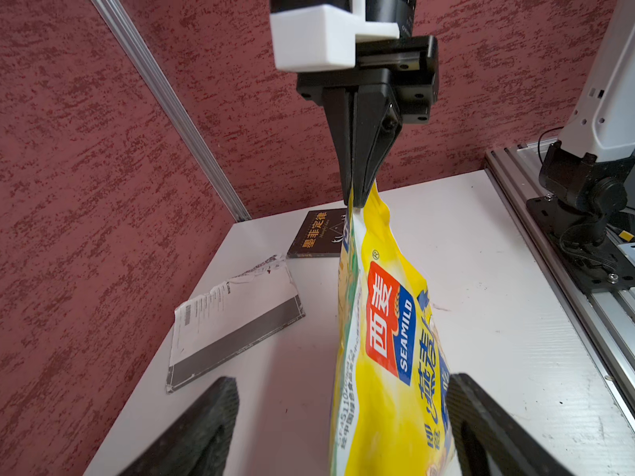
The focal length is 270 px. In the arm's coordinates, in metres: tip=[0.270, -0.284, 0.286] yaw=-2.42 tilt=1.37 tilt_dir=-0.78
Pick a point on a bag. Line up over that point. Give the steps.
Bag: pixel (391, 425)
Going straight down, the gripper lands at: (393, 462)
Error right in the image ~ 0.002 m
Error up in the image ~ 0.016 m
Image right, in the arm's axes = (cos(yaw), sin(yaw)) = (cos(-2.42), sin(-2.42)) = (-0.751, -0.661)
Image up, in the arm's axes = (-sin(yaw), cos(yaw)) = (0.661, -0.751)
Move = error right * image right + error up * image up = 0.002 * (-0.751, -0.661) + 0.016 * (0.661, -0.751) = (0.009, -0.013) m
Target = tip + move = (0.270, -0.284) + (0.009, -0.013) = (0.279, -0.297) m
Distance to move = sqrt(0.009**2 + (-0.013)**2) = 0.016 m
Lined up before moving (within 0.02 m)? 0.016 < 0.02, so yes
